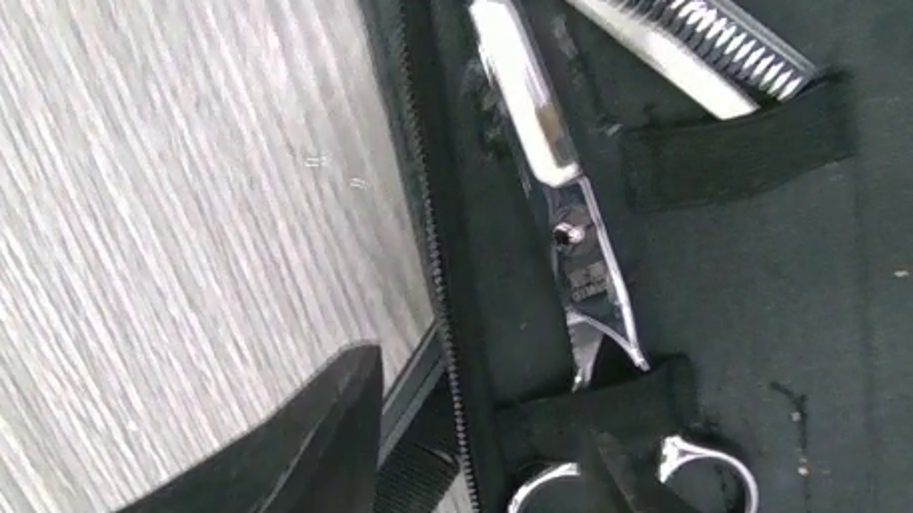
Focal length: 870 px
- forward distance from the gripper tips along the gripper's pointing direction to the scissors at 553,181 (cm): 5
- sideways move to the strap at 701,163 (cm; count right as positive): 4
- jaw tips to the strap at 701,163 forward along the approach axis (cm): 5
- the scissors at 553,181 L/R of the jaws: right
